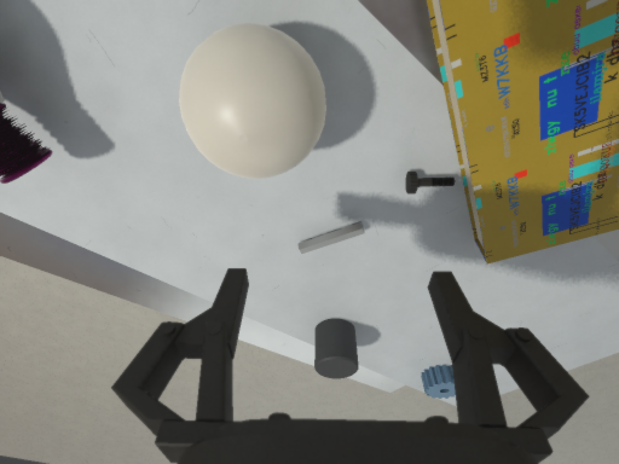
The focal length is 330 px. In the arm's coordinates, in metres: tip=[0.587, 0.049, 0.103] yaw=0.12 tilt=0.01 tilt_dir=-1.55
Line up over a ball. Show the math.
Ball: pixel (253, 100)
Spot straight below the gripper: (332, 179)
Error right in the picture ≈ -0.031 m
Error up in the picture ≈ 0.063 m
Picture right, in the arm's axes = (cos(yaw), sin(yaw)) = (cos(0.12), sin(0.12)) = (0.993, 0.120)
Picture up, in the arm's axes = (-sin(yaw), cos(yaw)) = (-0.120, 0.993)
Move = error right * picture right + error up * picture up = -0.031 * (0.993, 0.120) + 0.063 * (-0.120, 0.993) = (-0.038, 0.059) m
New position = tip + move = (0.587, 0.049) + (-0.038, 0.059) = (0.549, 0.108) m
Length of the move = sqrt((-0.038)^2 + 0.059^2) = 0.070 m
Already lined up (within 0.02 m)? 0.070 >= 0.02, so no
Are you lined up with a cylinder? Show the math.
Cylinder: pixel (335, 348)
Spot straight below the gripper: (332, 179)
Error right in the picture ≈ 0.007 m
Error up in the picture ≈ -0.133 m
Picture right, in the arm's axes = (cos(yaw), sin(yaw)) = (cos(0.12), sin(0.12)) = (0.993, 0.120)
Picture up, in the arm's axes = (-sin(yaw), cos(yaw)) = (-0.120, 0.993)
Move = error right * picture right + error up * picture up = 0.007 * (0.993, 0.120) + (-0.133) * (-0.120, 0.993) = (0.023, -0.131) m
New position = tip + move = (0.587, 0.049) + (0.023, -0.131) = (0.610, -0.082) m
Length of the move = sqrt(0.023^2 + (-0.131)^2) = 0.133 m
Lined up (within 0.02 m)? 0.133 >= 0.02, so no
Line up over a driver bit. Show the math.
Driver bit: pixel (331, 237)
Spot straight below the gripper: (332, 179)
Error right in the picture ≈ 0.000 m
Error up in the picture ≈ -0.038 m
Picture right, in the arm's axes = (cos(yaw), sin(yaw)) = (cos(0.12), sin(0.12)) = (0.993, 0.120)
Picture up, in the arm's axes = (-sin(yaw), cos(yaw)) = (-0.120, 0.993)
Move = error right * picture right + error up * picture up = 0.000 * (0.993, 0.120) + (-0.038) * (-0.120, 0.993) = (0.005, -0.038) m
New position = tip + move = (0.587, 0.049) + (0.005, -0.038) = (0.592, 0.011) m
Length of the move = sqrt(0.005^2 + (-0.038)^2) = 0.038 m
Already lined up (within 0.02 m)? 0.038 >= 0.02, so no
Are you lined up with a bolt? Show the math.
Bolt: pixel (424, 181)
Spot straight below the gripper: (332, 179)
Error right in the picture ≈ 0.049 m
Error up in the picture ≈ 0.004 m
Picture right, in the arm's axes = (cos(yaw), sin(yaw)) = (cos(0.12), sin(0.12)) = (0.993, 0.120)
Picture up, in the arm's axes = (-sin(yaw), cos(yaw)) = (-0.120, 0.993)
Move = error right * picture right + error up * picture up = 0.049 * (0.993, 0.120) + 0.004 * (-0.120, 0.993) = (0.048, 0.010) m
New position = tip + move = (0.587, 0.049) + (0.048, 0.010) = (0.635, 0.059) m
Length of the move = sqrt(0.048^2 + 0.010^2) = 0.049 m
Lined up (within 0.02 m)? 0.049 >= 0.02, so no
